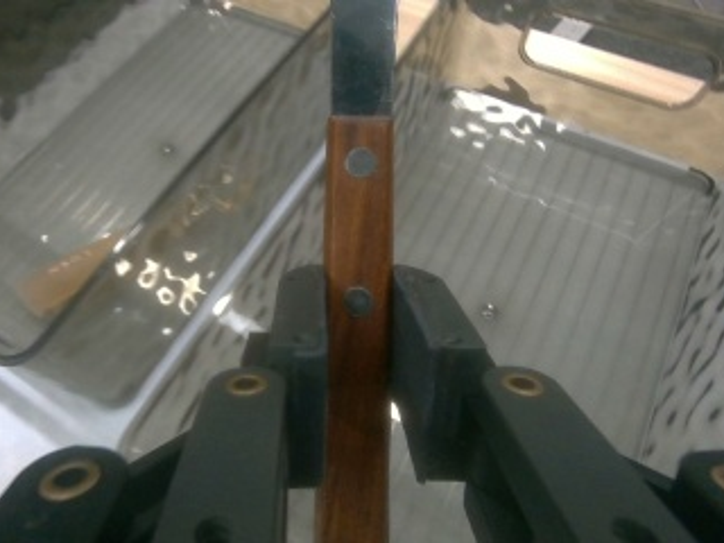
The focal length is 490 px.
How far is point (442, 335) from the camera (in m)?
0.071
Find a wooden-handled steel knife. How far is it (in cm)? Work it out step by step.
Location: (356, 261)
Opposite edges: (324, 270), (389, 272)
Size in pixels = √((389 - 324)² + (272 - 270)²) = 65 px
Real size ≈ 1.2 cm
Distance = focal length × real size / size in pixels = 490 × 1.2 / 65 = 9.0 cm
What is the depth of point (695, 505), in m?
0.053
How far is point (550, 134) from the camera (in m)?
0.272
